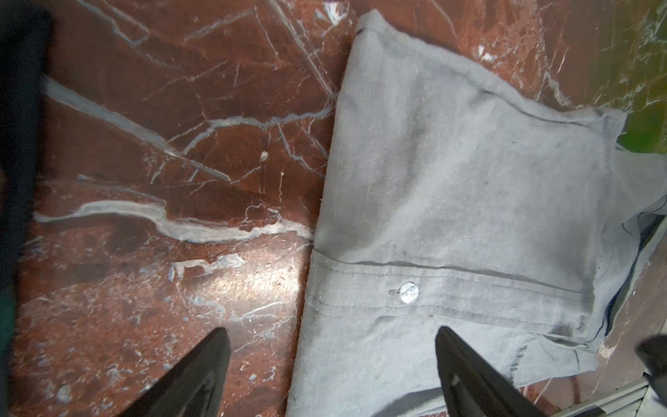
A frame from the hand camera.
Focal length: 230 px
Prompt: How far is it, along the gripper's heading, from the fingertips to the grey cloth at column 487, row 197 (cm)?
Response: Around 7.8 centimetres.

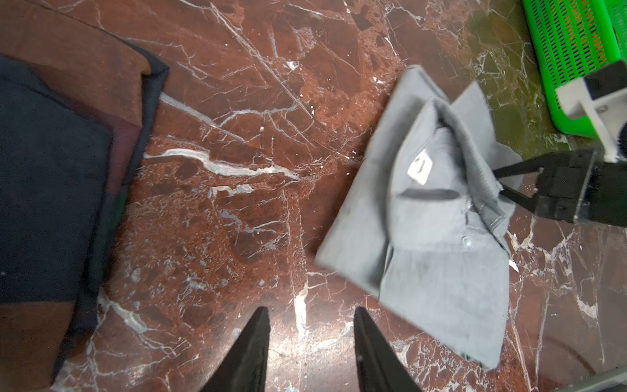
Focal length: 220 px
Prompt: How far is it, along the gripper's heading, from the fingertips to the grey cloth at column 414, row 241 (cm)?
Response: Around 12.3 centimetres.

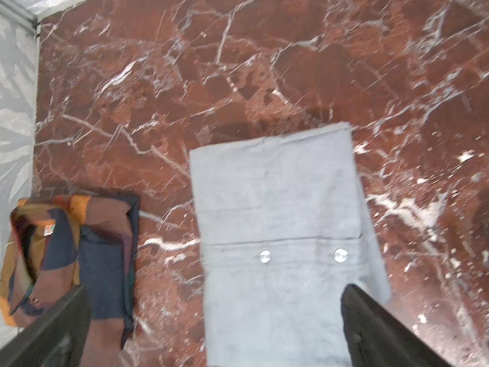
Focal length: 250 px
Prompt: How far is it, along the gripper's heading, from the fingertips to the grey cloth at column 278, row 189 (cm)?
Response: Around 19.8 centimetres.

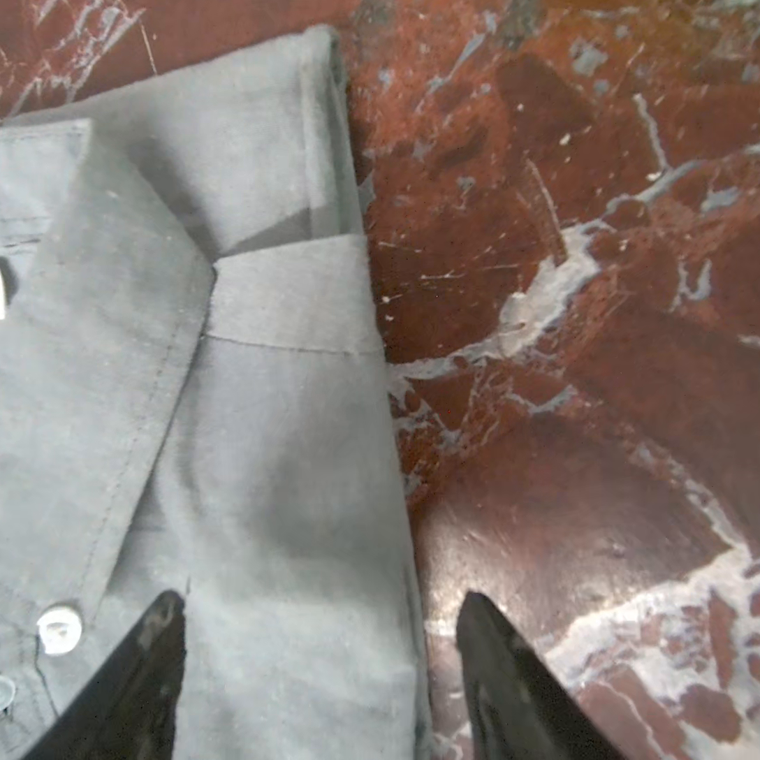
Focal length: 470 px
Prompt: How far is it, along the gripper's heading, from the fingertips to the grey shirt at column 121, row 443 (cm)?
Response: Around 4.0 centimetres.

